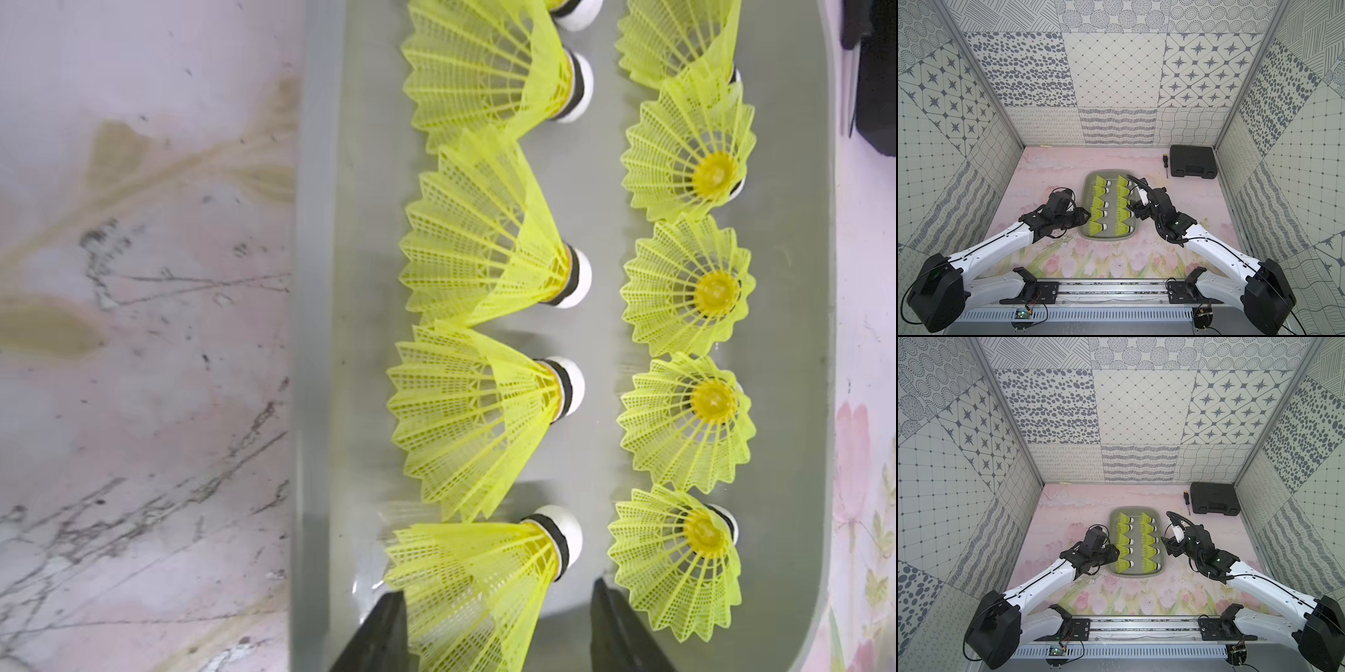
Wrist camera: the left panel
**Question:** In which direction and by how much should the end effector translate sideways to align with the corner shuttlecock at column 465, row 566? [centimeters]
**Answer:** Left 1.1 centimeters.

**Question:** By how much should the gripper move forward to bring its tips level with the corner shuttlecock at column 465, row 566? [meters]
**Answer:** Approx. 0.039 meters.

